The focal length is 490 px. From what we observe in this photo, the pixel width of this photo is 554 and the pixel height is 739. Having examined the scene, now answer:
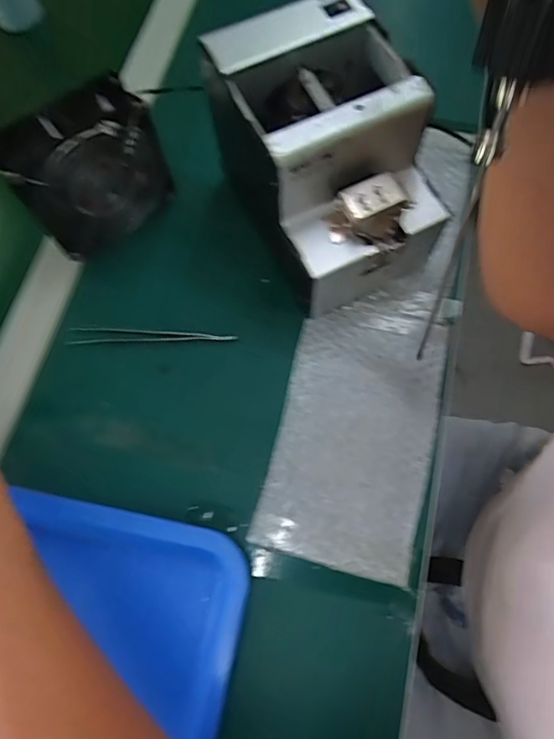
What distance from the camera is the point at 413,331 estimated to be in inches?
16.81

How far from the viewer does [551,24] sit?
0.15 m

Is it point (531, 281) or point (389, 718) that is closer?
point (531, 281)

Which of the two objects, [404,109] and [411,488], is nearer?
[404,109]

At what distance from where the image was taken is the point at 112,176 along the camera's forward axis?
41.4 cm

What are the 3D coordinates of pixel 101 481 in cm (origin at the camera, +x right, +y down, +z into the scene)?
(-13.7, 8.8, 39.2)

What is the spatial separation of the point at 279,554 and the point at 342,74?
0.38 meters

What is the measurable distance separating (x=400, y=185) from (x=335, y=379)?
161mm

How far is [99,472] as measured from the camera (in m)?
0.40

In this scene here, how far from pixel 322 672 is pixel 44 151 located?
43.7 cm

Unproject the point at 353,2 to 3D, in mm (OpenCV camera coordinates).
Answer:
(56, -269, 349)

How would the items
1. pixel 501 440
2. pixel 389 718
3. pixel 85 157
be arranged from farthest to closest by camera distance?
pixel 501 440, pixel 85 157, pixel 389 718

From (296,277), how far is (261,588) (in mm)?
256

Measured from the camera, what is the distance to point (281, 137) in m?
0.31

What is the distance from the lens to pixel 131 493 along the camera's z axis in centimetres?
38.9

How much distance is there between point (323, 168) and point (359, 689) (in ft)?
1.23

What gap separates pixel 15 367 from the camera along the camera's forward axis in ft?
1.50

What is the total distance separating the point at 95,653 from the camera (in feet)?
0.93

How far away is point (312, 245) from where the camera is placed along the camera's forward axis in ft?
1.21

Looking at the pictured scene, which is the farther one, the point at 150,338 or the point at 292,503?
the point at 150,338

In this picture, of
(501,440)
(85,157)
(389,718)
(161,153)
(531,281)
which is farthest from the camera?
(501,440)

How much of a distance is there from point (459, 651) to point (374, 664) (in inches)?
5.44

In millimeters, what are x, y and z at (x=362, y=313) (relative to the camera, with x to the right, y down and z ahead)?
(78, -51, 434)
